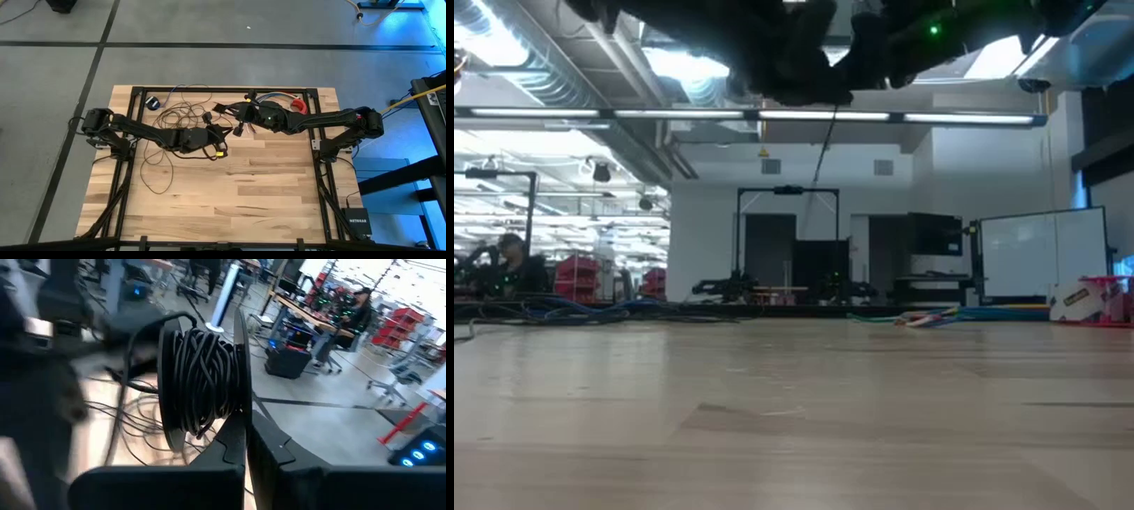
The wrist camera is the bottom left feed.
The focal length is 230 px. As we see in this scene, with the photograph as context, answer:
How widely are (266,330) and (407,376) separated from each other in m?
2.269

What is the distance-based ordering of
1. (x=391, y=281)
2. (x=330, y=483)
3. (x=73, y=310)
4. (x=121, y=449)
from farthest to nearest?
1. (x=391, y=281)
2. (x=73, y=310)
3. (x=121, y=449)
4. (x=330, y=483)

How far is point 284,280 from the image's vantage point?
11.103 feet

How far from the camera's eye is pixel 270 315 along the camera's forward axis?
409.3cm

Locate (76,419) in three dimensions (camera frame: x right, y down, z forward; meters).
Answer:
(-0.081, 0.021, 0.123)

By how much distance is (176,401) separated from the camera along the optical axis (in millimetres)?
107

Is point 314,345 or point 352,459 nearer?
point 352,459

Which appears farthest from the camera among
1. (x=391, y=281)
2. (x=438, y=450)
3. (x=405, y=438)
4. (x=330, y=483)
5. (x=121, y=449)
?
(x=391, y=281)

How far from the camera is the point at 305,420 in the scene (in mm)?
2214

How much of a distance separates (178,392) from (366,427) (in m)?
3.071

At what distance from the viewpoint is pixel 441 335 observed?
12.672 ft

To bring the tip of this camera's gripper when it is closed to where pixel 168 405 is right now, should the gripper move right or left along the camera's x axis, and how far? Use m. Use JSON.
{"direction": "left", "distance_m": 0.036}

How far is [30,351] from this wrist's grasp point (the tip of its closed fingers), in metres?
0.110

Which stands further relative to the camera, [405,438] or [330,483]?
[405,438]

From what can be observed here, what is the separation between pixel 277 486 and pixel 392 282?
5630 mm

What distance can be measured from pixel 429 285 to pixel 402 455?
12.032 ft

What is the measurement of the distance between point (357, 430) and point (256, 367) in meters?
1.349

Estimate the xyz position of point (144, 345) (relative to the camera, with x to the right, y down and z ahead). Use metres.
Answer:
(-0.048, -0.023, 0.139)

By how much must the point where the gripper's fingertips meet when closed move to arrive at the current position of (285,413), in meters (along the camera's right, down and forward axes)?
(0.613, 0.284, 2.087)

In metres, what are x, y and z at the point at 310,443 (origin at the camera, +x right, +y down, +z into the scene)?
(0.766, 0.530, 1.943)

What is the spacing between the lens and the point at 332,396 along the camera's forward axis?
2.951 meters

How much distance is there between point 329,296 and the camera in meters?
3.315

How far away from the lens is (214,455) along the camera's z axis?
0.203 ft

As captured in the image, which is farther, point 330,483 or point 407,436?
point 407,436

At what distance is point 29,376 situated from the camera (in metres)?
0.106

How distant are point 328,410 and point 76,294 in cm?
270.1

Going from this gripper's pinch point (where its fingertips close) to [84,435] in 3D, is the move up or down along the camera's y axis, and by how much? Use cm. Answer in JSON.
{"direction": "down", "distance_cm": 6.7}
